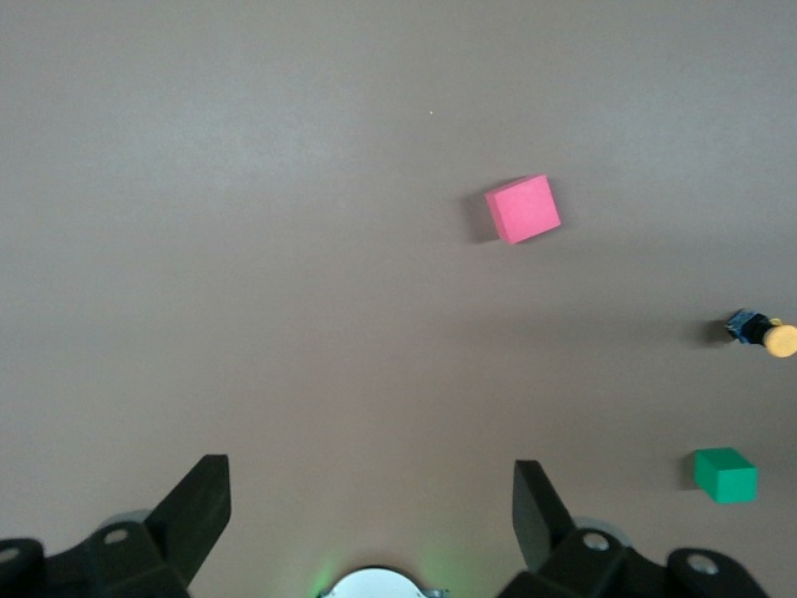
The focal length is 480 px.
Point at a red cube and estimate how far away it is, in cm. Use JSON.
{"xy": [524, 207], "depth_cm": 52.6}
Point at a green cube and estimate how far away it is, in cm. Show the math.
Pixel: (725, 475)
Opposite edges: (724, 447), (724, 503)
Size in the image = 503 - 447 = 56 px
Physical size: about 7.3 cm
Distance from the camera = focal length * physical size / size in the image = 480 * 7.3 / 56 = 62.6 cm
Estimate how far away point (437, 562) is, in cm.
70.6
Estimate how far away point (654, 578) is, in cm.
9.9
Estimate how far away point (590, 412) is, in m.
0.649
